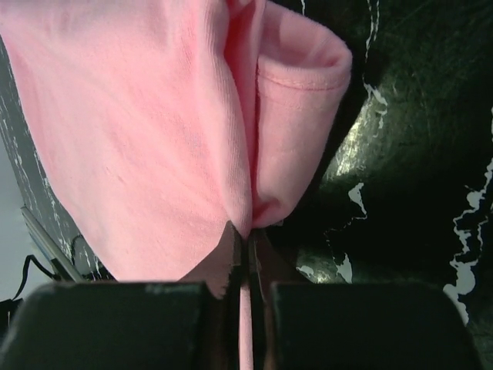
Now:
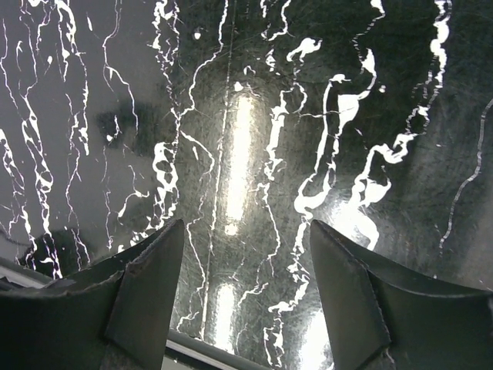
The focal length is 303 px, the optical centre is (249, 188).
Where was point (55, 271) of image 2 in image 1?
hidden
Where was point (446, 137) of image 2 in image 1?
out of view
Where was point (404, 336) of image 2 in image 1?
on the gripper
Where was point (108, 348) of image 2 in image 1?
on the gripper
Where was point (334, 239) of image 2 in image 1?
on the gripper
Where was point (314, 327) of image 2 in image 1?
out of view
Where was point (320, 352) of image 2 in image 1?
out of view
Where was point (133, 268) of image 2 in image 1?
on the gripper
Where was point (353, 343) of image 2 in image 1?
on the gripper
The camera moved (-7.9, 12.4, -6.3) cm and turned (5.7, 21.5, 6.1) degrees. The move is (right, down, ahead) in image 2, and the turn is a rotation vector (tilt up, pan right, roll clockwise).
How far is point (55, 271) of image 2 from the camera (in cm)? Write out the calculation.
In image 1: hidden, so can't triangulate
Estimated depth ≈ 36.7 cm
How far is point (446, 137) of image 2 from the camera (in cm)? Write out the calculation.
In image 1: out of view, so can't triangulate
Estimated depth ≈ 18.7 cm
